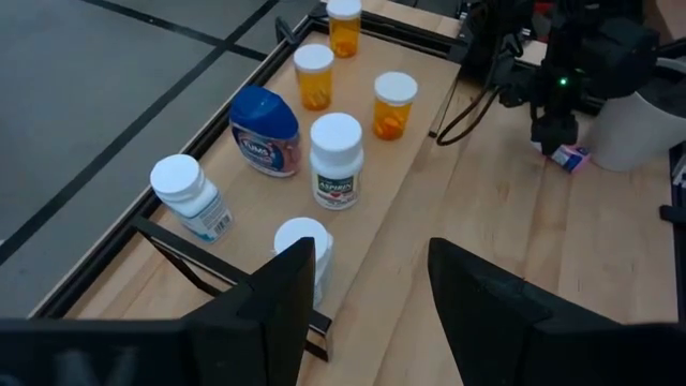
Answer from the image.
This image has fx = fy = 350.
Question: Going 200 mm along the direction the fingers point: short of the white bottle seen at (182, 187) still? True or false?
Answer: false

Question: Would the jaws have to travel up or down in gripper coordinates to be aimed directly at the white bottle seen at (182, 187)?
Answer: down

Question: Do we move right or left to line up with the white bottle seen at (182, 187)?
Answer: left

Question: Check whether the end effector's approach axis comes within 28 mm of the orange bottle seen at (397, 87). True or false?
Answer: false

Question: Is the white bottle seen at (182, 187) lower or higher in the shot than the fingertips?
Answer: higher

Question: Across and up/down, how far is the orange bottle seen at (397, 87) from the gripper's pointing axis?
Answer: 43 mm right / 39 mm up

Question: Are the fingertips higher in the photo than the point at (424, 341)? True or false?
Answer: true

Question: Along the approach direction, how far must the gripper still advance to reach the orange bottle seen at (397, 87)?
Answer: 282 mm

